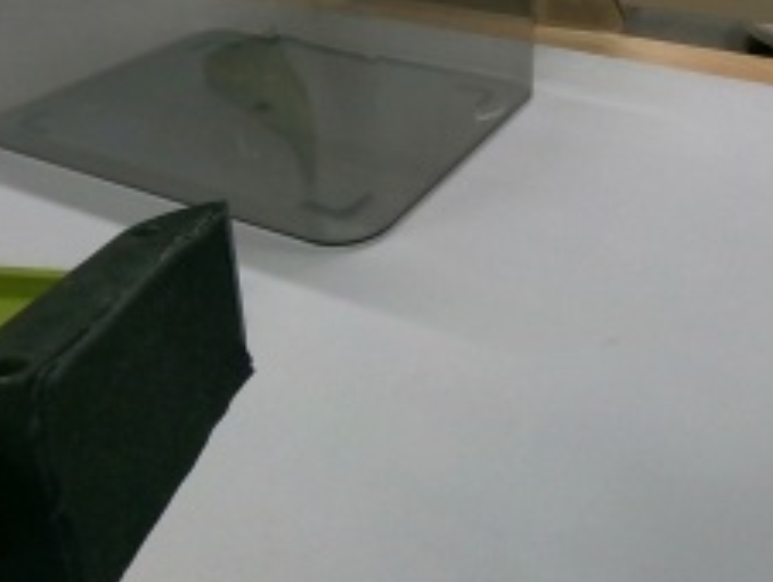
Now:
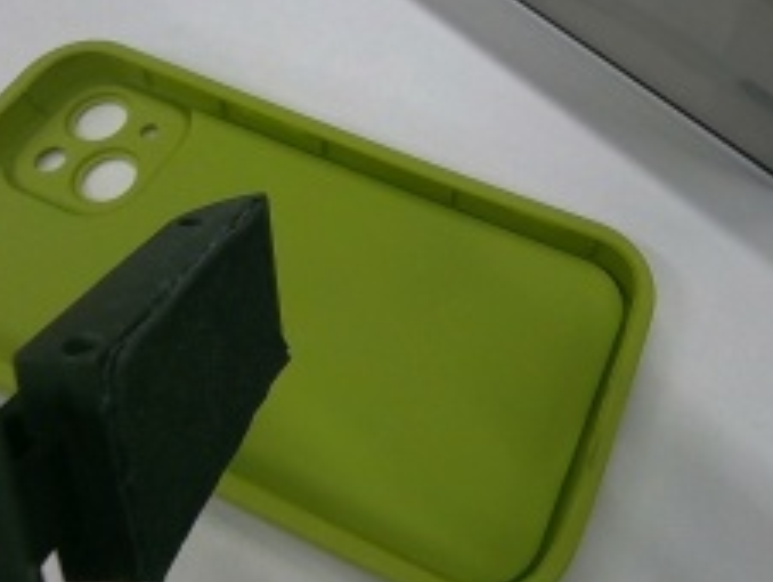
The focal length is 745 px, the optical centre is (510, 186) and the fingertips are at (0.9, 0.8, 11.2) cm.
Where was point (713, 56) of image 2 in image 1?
[283, 194]
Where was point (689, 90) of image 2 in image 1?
[263, 213]
